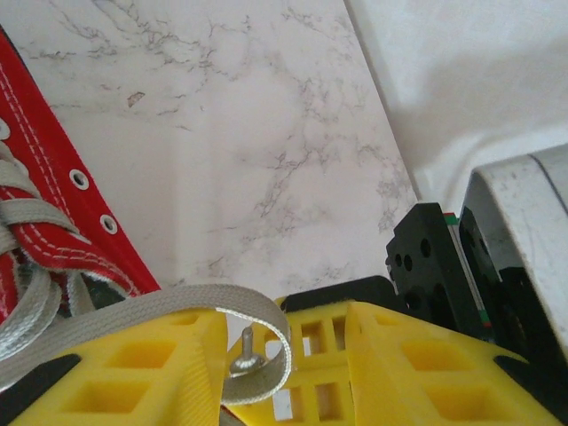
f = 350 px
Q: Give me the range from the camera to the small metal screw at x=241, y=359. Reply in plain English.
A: Around 4.4 in.
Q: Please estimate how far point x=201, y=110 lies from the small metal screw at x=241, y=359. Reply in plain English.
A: About 6.8 in apart.
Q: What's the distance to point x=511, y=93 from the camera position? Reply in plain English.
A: That's 19.6 in.
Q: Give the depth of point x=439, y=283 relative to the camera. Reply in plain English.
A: Estimated at 4.4 in.
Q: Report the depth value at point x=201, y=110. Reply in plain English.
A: Its depth is about 9.2 in.
